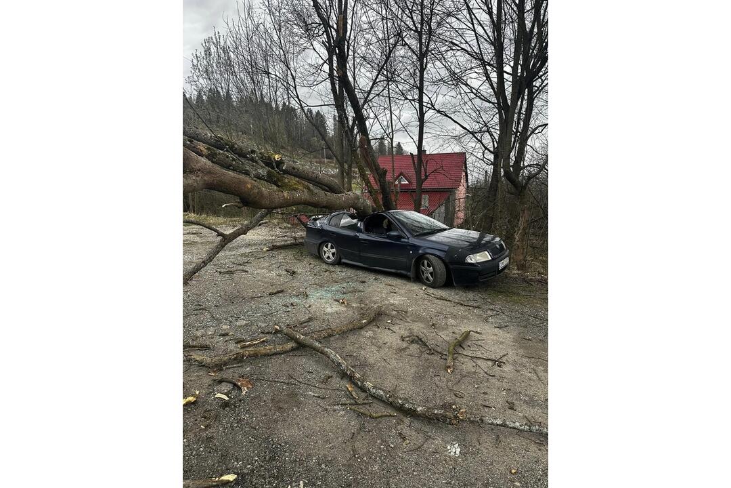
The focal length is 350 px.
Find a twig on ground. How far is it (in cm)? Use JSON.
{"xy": [402, 401], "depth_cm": 356.6}
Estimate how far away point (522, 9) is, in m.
4.401
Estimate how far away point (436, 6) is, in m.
5.065
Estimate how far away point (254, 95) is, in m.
4.966
